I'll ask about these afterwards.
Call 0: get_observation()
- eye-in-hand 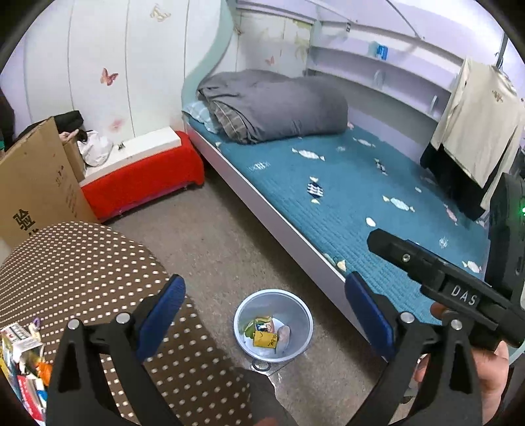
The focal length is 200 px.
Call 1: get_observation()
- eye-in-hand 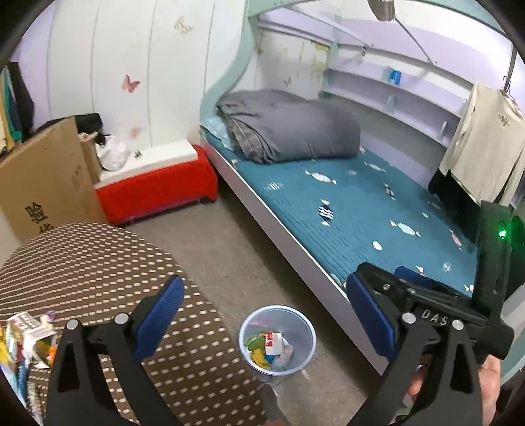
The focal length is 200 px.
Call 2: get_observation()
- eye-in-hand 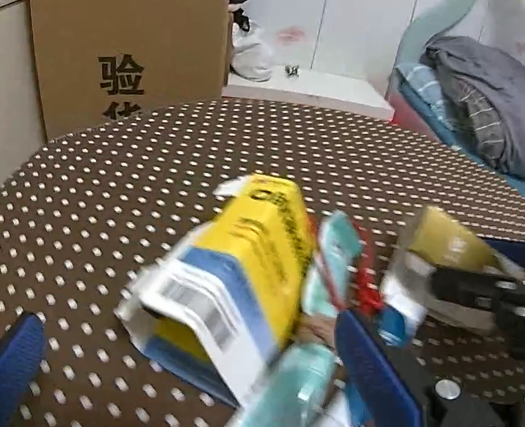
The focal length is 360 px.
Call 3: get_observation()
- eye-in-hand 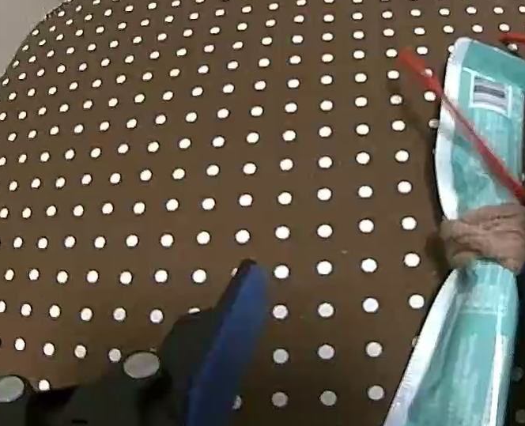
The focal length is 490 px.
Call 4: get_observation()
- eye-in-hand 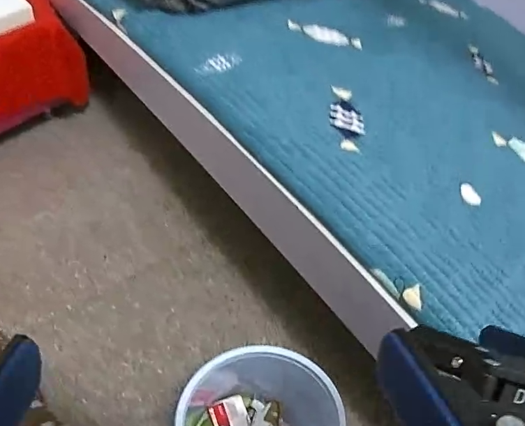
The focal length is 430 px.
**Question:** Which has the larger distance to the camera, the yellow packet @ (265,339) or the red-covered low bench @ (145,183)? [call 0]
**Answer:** red-covered low bench

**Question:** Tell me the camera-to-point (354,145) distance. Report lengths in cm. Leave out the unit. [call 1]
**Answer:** 121.2

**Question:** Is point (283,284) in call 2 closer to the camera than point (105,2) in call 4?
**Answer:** Yes.

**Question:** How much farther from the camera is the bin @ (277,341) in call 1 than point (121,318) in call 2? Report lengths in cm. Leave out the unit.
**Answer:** 57.8

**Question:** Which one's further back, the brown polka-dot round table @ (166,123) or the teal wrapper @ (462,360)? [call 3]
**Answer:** brown polka-dot round table

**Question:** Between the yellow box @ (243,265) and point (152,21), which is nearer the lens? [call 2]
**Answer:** yellow box @ (243,265)

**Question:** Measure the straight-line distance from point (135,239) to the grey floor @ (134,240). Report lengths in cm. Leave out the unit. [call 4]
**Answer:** 0.5

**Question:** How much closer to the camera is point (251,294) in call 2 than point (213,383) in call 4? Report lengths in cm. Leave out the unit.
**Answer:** 53.2

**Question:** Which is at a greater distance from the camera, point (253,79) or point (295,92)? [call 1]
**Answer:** point (295,92)

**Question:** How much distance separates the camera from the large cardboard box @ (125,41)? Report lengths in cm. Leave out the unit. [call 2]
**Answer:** 67.6

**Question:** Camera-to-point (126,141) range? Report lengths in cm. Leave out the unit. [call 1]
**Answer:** 108.0

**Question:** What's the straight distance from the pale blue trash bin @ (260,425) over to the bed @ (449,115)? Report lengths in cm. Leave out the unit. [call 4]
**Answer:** 70.3

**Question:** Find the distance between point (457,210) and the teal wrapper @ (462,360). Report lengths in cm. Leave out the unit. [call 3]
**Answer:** 4.1

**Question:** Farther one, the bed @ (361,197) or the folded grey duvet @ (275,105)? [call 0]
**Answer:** folded grey duvet

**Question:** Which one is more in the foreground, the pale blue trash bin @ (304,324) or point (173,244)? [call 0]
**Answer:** pale blue trash bin @ (304,324)

